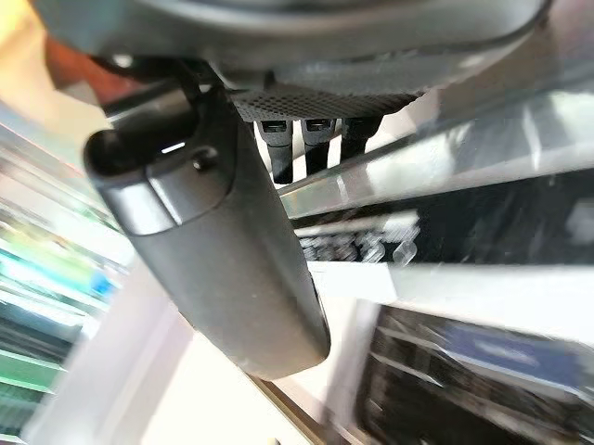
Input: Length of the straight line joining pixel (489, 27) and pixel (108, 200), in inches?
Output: I get 3.0 in.
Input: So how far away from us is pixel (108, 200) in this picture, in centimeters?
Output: 5.9 cm, roughly.
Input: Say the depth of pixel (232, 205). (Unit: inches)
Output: About 2.2 in from the camera.
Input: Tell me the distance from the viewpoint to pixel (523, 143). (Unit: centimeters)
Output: Close to 8.0 cm.
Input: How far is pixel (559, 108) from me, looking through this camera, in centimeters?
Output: The camera is 7.3 cm from pixel (559, 108).
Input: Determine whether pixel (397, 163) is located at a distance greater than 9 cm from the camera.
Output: Yes.
